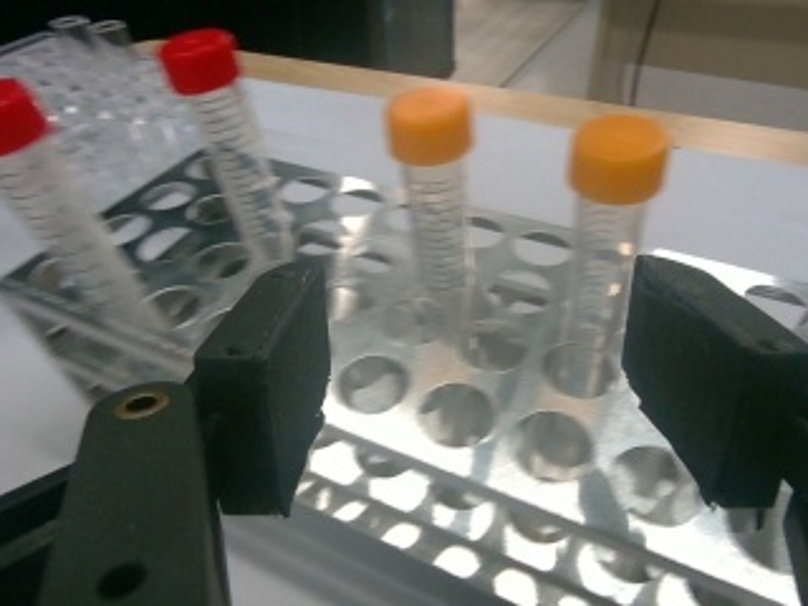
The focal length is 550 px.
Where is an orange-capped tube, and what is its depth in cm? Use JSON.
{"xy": [619, 155], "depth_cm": 11.3}
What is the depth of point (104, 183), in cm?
32.3
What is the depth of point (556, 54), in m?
2.459
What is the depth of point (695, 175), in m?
0.348
